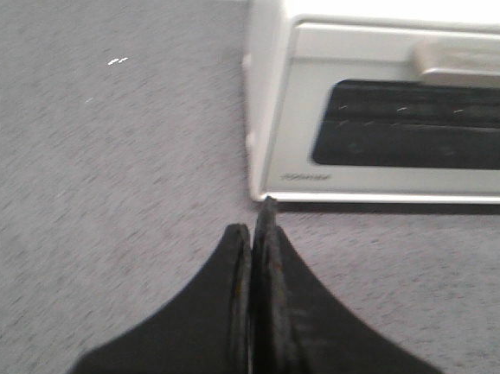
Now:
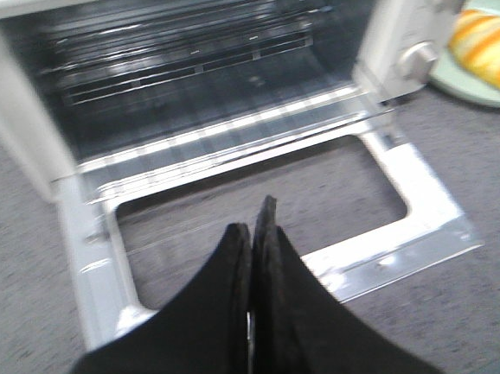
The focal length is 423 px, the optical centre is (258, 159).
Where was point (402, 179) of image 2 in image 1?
out of view
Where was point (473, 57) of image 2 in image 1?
out of view
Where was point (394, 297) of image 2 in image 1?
out of view
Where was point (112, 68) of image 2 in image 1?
hidden
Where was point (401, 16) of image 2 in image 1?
out of view
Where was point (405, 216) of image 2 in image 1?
out of view
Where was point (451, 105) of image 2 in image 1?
out of view
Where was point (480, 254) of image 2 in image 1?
out of view
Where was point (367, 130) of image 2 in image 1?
out of view
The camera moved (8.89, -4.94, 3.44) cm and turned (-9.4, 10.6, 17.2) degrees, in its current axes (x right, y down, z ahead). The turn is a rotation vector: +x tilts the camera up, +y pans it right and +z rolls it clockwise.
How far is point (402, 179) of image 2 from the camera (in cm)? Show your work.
In image 1: out of view, so can't triangulate
Depth ~ 34.7 cm
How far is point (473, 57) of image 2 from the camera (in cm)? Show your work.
In image 1: out of view, so can't triangulate
Depth ~ 45.9 cm
